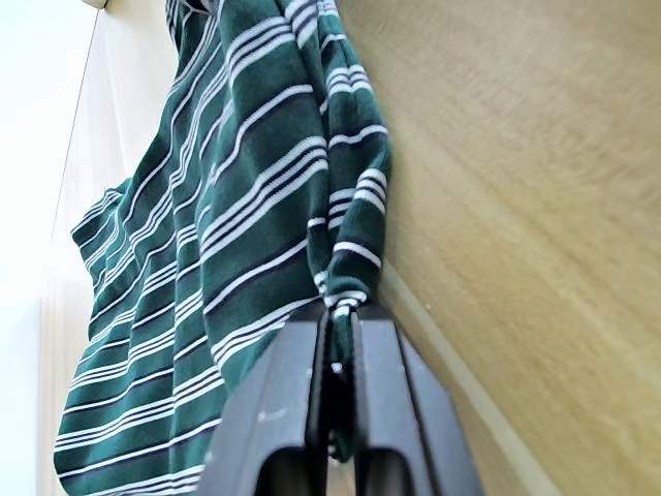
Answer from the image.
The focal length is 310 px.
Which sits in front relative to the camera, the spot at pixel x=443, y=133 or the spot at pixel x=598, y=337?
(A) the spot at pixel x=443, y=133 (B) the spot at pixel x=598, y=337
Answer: B
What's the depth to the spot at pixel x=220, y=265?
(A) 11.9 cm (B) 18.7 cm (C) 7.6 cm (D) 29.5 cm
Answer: A
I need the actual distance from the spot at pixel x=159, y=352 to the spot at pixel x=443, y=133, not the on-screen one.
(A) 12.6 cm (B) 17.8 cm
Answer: B
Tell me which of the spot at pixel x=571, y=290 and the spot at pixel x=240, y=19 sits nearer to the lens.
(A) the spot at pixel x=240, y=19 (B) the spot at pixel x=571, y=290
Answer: B
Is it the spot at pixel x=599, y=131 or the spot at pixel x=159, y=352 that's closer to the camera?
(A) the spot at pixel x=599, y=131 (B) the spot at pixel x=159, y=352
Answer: A
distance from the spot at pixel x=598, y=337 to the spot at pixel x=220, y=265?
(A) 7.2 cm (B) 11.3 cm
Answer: B
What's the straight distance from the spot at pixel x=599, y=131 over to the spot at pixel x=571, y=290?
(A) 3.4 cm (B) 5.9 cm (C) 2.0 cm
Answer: A
